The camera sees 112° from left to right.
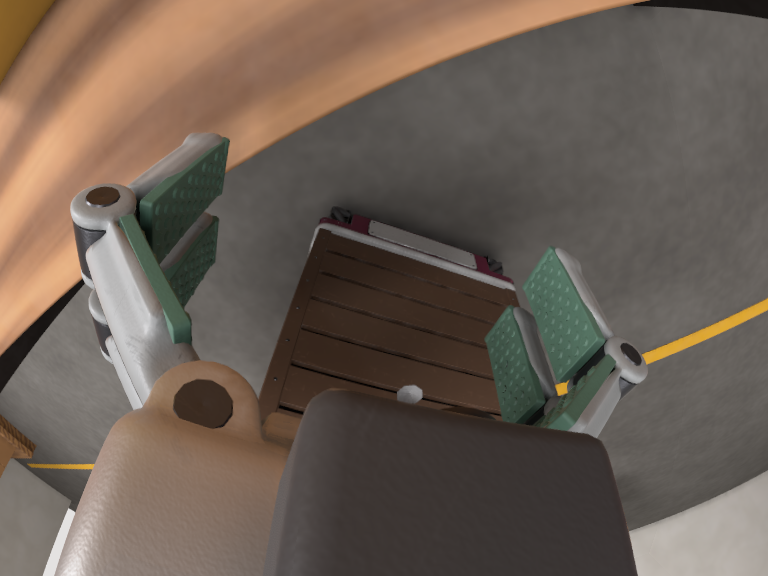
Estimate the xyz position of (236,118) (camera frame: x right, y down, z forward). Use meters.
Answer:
(-0.055, -0.063, 0.130)

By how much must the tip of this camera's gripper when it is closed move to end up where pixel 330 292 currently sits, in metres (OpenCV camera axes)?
(-0.095, 0.021, 0.576)

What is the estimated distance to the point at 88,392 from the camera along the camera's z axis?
1722 mm

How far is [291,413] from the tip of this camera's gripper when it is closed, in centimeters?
42.1

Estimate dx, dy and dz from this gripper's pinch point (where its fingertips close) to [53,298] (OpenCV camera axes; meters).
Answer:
(-0.215, 0.020, 0.059)

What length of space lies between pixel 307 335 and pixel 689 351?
1561 mm

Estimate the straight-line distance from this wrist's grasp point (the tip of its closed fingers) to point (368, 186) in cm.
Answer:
86.6

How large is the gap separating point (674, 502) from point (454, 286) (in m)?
3.502

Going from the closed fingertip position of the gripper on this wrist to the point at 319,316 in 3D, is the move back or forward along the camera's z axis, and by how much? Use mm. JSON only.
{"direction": "forward", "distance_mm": 519}

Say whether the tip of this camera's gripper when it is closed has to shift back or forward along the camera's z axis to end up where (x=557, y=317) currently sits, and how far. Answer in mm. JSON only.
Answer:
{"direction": "back", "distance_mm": 19}

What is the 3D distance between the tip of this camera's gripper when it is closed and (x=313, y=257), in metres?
0.652

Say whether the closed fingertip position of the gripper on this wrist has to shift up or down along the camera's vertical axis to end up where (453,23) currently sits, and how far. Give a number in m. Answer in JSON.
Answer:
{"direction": "up", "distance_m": 0.073}

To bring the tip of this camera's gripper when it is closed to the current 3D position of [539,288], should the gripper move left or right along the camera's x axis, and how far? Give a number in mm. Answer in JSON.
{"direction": "right", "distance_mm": 57}

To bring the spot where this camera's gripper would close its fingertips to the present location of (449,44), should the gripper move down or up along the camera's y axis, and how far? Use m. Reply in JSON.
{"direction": "up", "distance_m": 0.068}

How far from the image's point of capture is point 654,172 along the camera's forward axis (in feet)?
2.846

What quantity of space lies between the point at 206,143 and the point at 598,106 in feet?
3.212

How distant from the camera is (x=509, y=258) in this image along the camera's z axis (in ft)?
3.518

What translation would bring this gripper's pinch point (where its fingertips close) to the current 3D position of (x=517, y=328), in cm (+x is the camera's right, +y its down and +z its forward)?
(5.2, 2.8, 0.3)

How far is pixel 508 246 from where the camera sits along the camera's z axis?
3.440 ft

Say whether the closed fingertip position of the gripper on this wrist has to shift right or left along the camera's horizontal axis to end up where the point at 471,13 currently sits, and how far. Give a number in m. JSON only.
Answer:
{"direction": "right", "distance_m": 0.031}
